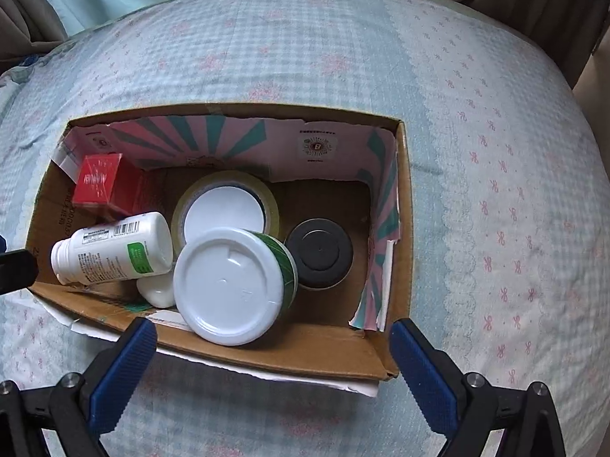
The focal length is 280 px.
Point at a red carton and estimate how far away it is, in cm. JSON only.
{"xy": [98, 180], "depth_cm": 17.1}
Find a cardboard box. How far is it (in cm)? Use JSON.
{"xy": [405, 220], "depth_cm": 14.5}
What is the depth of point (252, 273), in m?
0.147
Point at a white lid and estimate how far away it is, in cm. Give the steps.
Location: (233, 283)
Edges: (195, 238), (262, 334)
Apparent size = sqrt((262 - 195)^2 + (334 - 238)^2) = 117 px
Actual size: about 6.6 cm
Depth = focal length * actual size / apparent size = 280 * 6.6 / 117 = 15.8 cm
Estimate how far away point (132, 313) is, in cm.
17.9
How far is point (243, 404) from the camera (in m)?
0.219
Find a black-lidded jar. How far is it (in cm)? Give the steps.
Location: (319, 252)
Edges: (309, 219), (334, 286)
Apparent size = sqrt((334 - 309)^2 + (286 - 219)^2) = 72 px
Actual size: about 5.2 cm
Depth = focal length * actual size / apparent size = 280 * 5.2 / 72 = 20.2 cm
